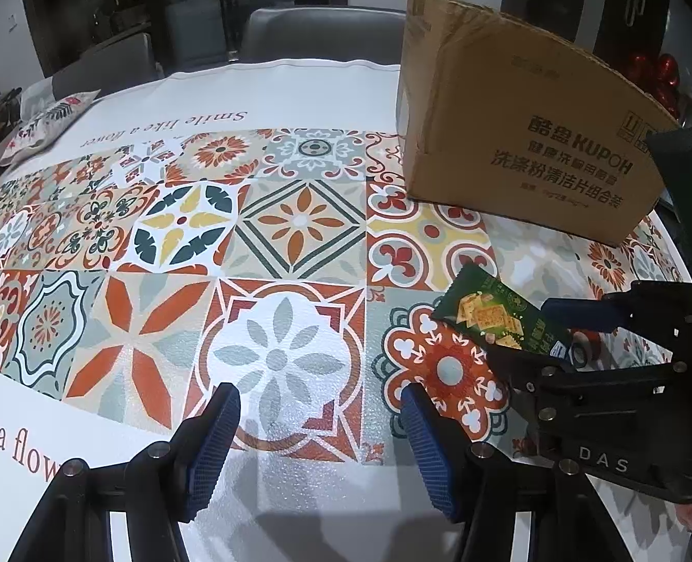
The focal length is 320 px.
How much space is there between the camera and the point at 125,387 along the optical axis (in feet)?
0.448

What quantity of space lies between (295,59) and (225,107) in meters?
0.225

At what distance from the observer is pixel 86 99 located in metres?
0.399

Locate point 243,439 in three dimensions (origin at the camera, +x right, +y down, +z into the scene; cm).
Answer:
(-4.8, 7.4, 13.0)

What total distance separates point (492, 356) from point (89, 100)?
30.41 inches

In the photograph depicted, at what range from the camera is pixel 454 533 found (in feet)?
0.352

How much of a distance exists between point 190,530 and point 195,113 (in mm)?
419

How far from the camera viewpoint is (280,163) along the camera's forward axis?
0.255 meters

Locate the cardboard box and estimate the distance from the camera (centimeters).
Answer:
(520, 138), 16.8 centimeters

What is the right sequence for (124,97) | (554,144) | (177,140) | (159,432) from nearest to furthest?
1. (159,432)
2. (554,144)
3. (177,140)
4. (124,97)

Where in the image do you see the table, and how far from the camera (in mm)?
(272,490), 117 mm

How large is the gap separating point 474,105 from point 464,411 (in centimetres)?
17.1

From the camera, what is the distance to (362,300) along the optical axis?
17.9cm

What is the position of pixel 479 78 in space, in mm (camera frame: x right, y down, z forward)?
(77, -115, 141)

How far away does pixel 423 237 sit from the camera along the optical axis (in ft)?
0.689

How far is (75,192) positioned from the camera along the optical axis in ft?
0.792

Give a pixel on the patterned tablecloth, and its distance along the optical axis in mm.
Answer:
(283, 230), 207 mm

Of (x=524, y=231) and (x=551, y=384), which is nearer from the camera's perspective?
(x=551, y=384)

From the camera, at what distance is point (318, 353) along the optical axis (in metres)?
0.158

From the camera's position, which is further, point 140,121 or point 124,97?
point 124,97
